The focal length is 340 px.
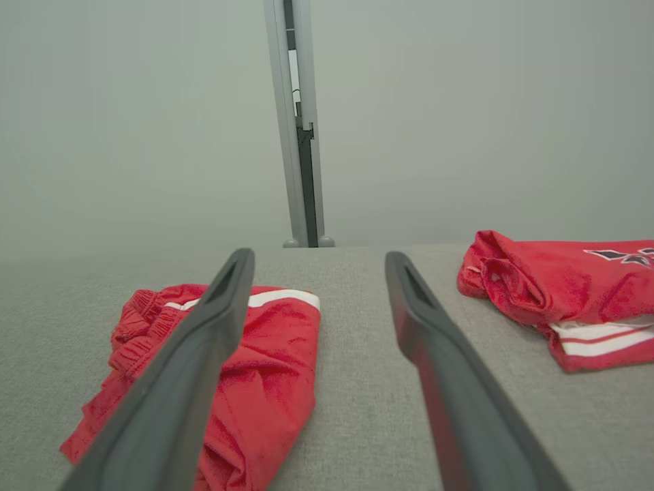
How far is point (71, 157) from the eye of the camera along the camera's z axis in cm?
74.2

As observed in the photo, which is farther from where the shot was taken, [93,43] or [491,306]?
[93,43]

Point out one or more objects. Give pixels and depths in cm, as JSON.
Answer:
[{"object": "red garment", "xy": [271, 354], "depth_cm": 23.2}]

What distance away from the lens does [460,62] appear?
620 mm

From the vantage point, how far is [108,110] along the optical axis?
695mm

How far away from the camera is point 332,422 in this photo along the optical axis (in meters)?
0.216

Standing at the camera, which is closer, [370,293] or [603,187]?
[370,293]

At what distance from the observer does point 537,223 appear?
0.736m

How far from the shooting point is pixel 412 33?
60.7 centimetres

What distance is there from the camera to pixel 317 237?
816 millimetres

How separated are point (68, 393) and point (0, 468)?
58mm

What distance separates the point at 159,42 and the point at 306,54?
0.955ft

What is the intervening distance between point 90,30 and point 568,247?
89.5cm

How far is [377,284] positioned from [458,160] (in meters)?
0.456

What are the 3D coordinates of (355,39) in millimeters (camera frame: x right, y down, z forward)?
(55, -388, 619)

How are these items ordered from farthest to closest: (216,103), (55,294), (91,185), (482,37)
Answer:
(91,185) > (216,103) > (482,37) > (55,294)

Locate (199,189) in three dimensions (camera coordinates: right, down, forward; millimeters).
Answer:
(-291, -128, 754)

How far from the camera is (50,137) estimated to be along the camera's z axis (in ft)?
2.380
